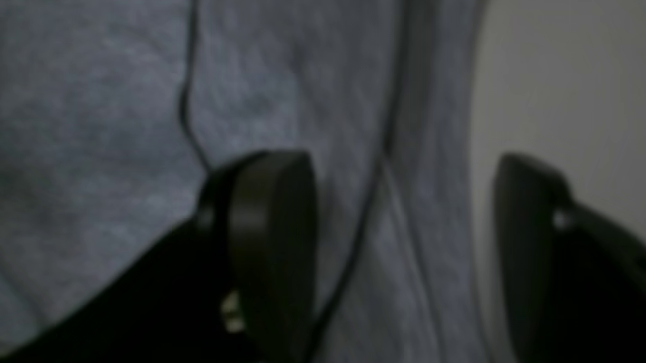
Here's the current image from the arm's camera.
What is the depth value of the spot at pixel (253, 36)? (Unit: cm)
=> 14.2 centimetres
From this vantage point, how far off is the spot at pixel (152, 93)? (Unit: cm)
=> 15.8 centimetres
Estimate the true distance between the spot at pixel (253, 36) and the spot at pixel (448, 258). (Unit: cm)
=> 7.9 centimetres
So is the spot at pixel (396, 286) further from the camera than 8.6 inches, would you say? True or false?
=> false
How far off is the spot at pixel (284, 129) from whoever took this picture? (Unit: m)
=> 0.141 metres
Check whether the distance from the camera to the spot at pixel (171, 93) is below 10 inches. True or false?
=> true
